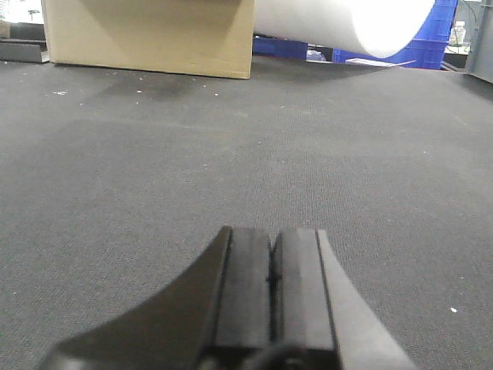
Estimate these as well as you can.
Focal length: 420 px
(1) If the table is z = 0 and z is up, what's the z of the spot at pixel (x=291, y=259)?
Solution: Its height is 0.151 m.
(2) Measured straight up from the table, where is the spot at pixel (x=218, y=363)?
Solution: It's 0.151 m up.
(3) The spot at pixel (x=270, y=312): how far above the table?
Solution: Its height is 0.150 m.
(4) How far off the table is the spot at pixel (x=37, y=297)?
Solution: It's 0.000 m up.
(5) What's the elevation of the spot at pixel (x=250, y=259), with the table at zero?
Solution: Its height is 0.150 m.
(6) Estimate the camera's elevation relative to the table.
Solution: It's 0.208 m up.
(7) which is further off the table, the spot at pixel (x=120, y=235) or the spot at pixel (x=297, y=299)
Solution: It's the spot at pixel (x=297, y=299).
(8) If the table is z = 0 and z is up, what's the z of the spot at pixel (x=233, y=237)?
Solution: Its height is 0.149 m.
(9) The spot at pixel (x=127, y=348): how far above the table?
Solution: It's 0.158 m up.
